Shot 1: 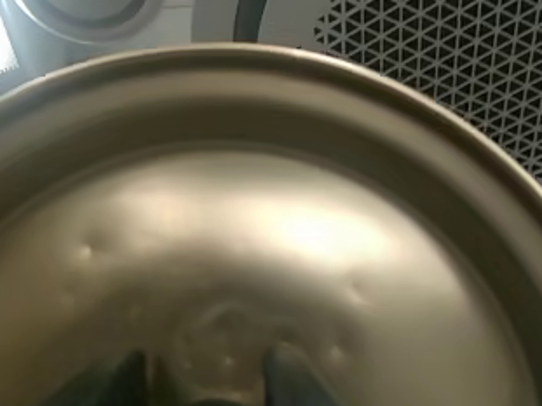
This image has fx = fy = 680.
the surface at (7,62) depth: 137.3 cm.
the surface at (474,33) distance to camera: 113.5 cm.
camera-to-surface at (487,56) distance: 116.1 cm.
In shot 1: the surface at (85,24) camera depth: 132.5 cm.
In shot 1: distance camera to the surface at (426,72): 118.7 cm.
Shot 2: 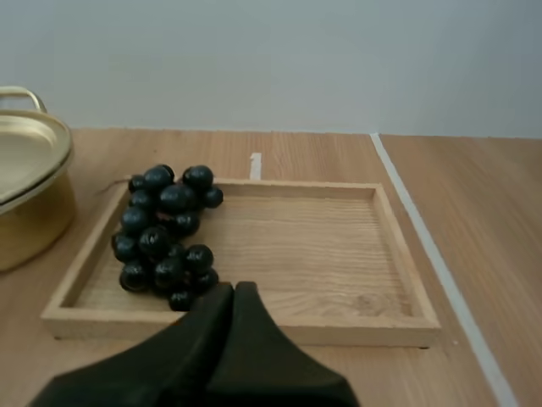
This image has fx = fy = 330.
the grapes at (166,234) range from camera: 22.8 cm.
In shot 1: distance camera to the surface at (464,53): 115.9 cm.
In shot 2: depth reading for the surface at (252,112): 44.7 cm.
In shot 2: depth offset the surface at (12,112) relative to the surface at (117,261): 4.7 cm.
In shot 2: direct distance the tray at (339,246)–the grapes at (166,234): 14.5 cm.
